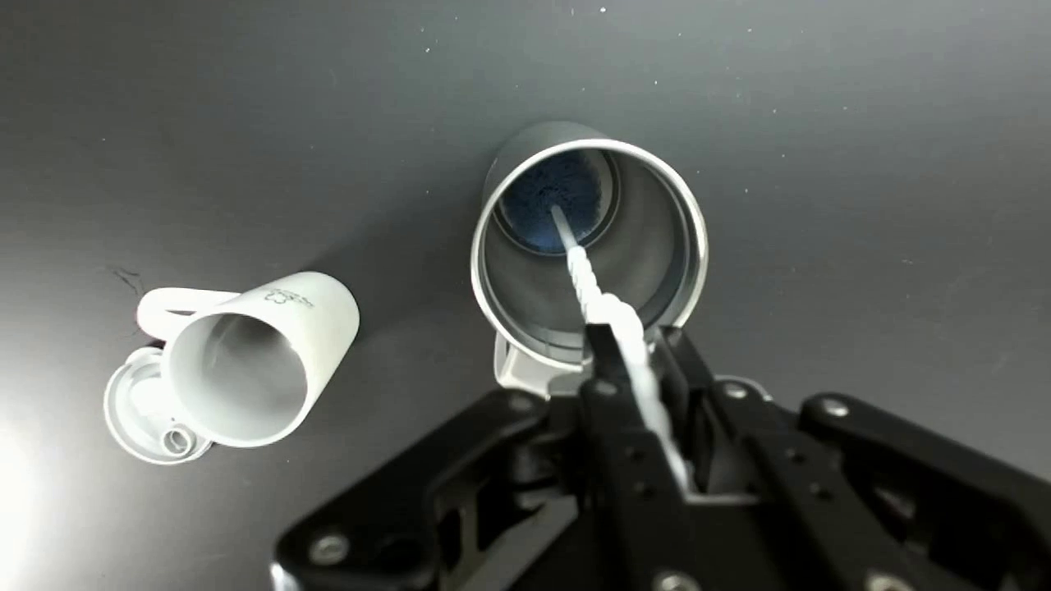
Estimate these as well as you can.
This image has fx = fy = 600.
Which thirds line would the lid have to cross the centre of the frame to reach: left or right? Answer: Right.
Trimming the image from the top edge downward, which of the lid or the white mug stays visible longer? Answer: The lid.
